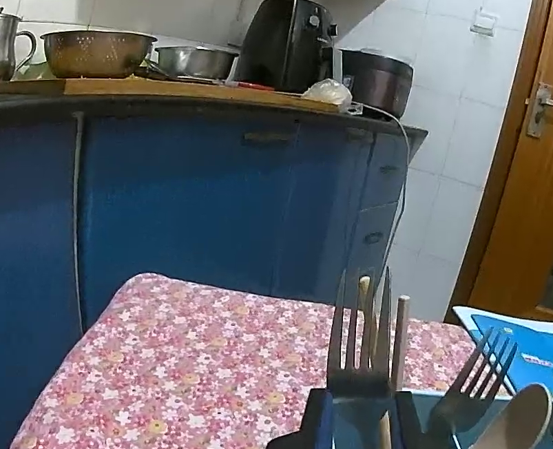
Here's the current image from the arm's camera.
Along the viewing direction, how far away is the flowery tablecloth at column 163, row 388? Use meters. Approx. 0.298 m
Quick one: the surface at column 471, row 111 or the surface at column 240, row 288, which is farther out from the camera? The surface at column 471, row 111
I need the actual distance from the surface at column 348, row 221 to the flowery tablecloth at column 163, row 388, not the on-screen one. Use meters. Approx. 0.939 m
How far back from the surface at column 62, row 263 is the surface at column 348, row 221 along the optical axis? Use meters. Approx. 0.708 m
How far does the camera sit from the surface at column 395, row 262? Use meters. Approx. 1.566 m
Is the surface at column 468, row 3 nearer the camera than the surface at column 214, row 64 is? No
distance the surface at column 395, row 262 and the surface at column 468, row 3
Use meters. Approx. 1.030 m
